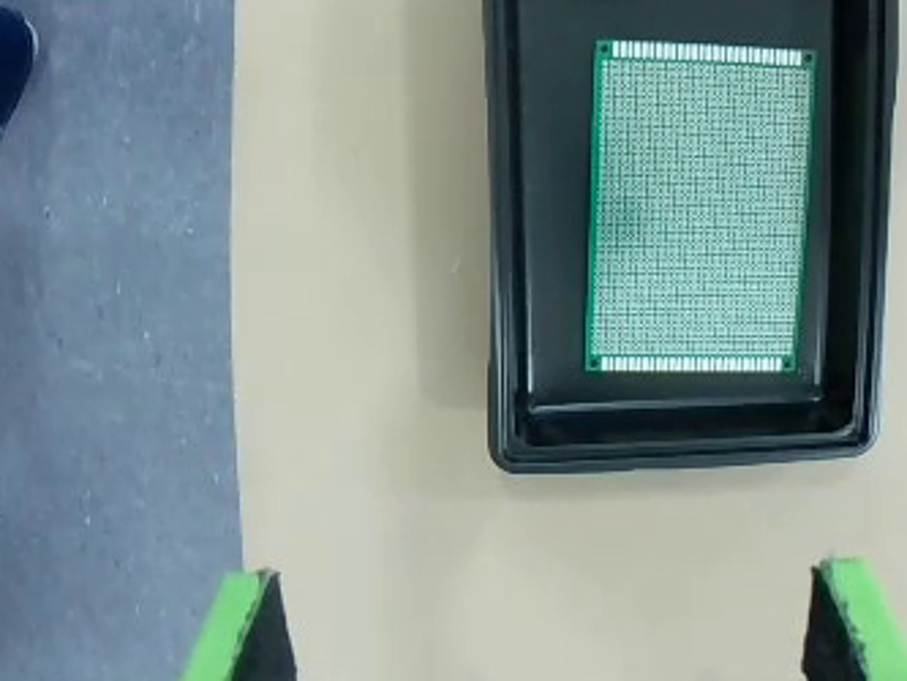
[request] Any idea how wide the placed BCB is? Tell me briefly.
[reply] The width of the placed BCB is 7.9 cm.
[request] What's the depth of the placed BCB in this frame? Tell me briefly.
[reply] The camera sees the placed BCB at a depth of 34.8 cm.
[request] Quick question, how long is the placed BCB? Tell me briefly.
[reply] In the real world, the longest dimension of the placed BCB is about 11.9 cm.
